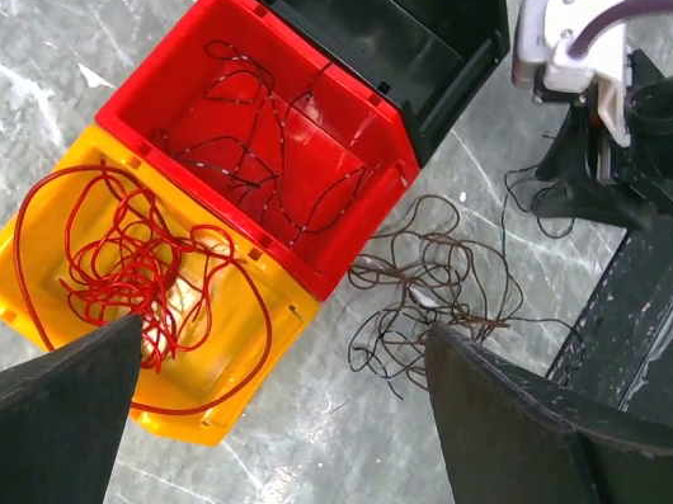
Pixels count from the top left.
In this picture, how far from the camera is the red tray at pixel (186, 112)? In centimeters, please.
About 36.8 cm from the camera.

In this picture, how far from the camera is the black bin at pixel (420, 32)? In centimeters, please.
About 39.5 cm from the camera.

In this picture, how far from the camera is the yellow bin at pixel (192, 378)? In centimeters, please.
About 35.7 cm from the camera.

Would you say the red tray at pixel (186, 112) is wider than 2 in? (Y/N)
Y

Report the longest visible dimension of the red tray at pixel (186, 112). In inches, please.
That's around 7.1 in.

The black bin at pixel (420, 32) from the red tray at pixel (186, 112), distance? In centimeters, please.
Around 19.8 cm, point to point.

